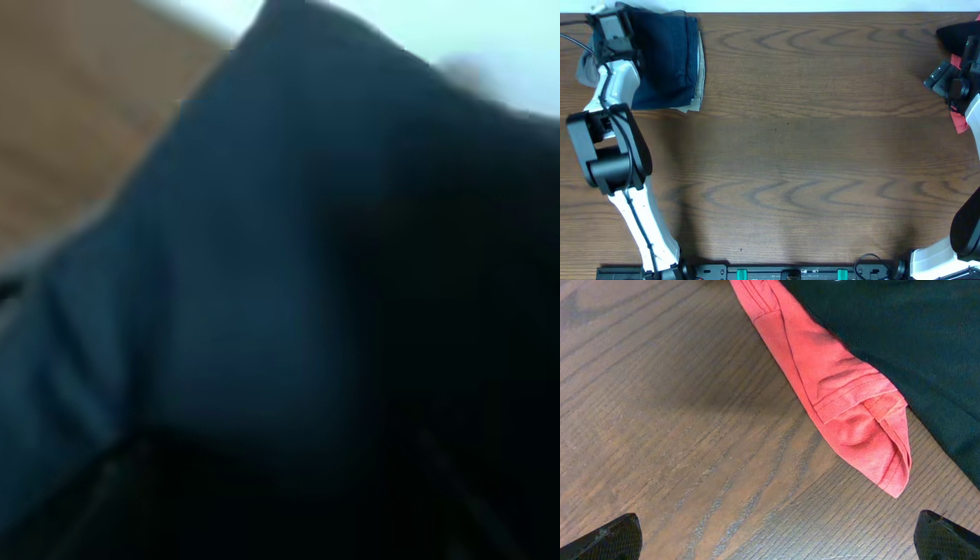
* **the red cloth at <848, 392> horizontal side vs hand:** right
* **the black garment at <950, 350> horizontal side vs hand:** right
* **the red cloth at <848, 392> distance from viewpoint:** 21.4 cm
